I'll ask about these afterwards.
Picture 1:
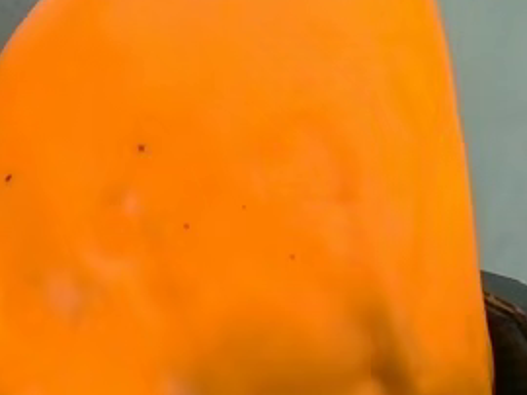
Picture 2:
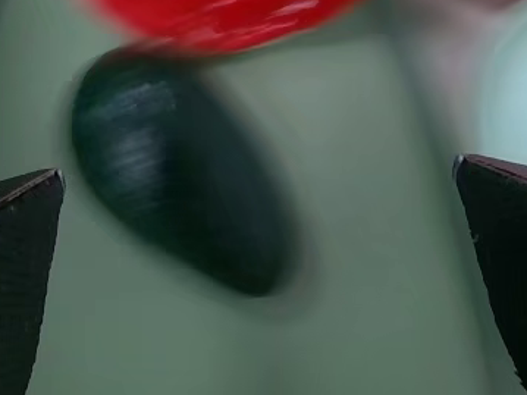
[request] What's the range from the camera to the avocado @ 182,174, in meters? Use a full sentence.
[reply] The range from the camera to the avocado @ 182,174 is 0.171 m.
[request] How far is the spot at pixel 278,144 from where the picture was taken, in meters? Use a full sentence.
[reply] The image puts the spot at pixel 278,144 at a depth of 0.221 m.
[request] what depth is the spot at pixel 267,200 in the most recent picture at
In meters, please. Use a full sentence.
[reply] The spot at pixel 267,200 in the most recent picture appears at a camera distance of 0.185 m.
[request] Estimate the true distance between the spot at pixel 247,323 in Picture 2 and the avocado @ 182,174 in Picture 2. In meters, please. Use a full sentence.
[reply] The Euclidean distance from the spot at pixel 247,323 in Picture 2 to the avocado @ 182,174 in Picture 2 measures 0.054 m.
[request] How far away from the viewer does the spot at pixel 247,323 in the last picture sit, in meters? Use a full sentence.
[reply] The spot at pixel 247,323 in the last picture lies at roughly 0.190 m from the camera.
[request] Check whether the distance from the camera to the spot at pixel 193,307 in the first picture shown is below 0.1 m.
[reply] yes
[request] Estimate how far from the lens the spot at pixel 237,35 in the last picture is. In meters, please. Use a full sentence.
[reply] In camera coordinates, the spot at pixel 237,35 in the last picture has a depth of 0.226 m.
